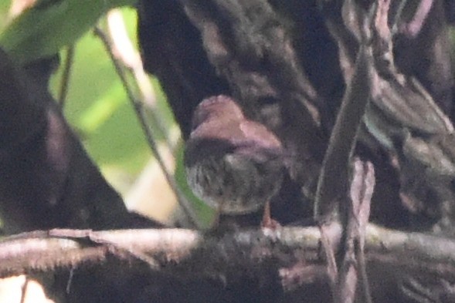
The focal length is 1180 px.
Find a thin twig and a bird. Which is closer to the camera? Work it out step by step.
Thin twig: pixel (147, 130), depth ≈ 126.8 cm
Bird: pixel (233, 159), depth ≈ 93.4 cm
Compare the depths: 93.4 < 126.8
Closer: bird
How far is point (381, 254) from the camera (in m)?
0.890
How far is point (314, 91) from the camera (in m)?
1.085
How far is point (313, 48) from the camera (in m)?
1.105
